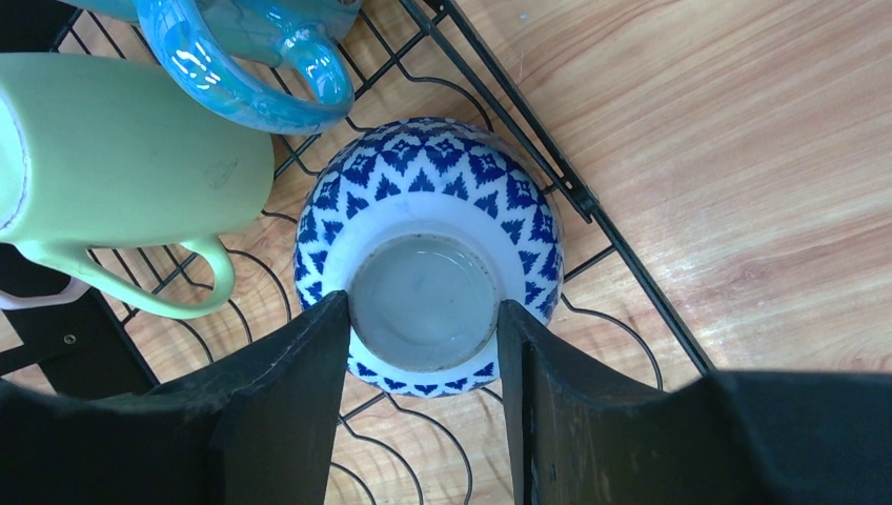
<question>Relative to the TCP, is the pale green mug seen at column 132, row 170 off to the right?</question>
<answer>no</answer>
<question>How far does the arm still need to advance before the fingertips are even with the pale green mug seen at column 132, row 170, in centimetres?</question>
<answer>Estimated 4.4 cm.</answer>
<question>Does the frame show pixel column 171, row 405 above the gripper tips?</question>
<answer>No.</answer>
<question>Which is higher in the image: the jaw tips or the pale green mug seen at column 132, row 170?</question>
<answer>The pale green mug seen at column 132, row 170 is higher in the image.</answer>
